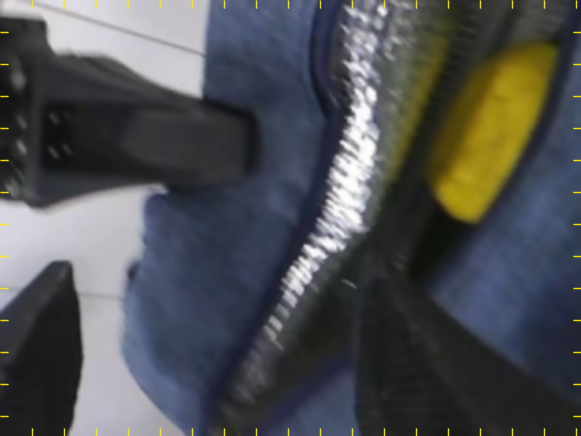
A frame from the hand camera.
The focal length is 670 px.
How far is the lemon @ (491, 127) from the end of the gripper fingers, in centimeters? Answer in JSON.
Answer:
{"estimate_cm": 12.5}
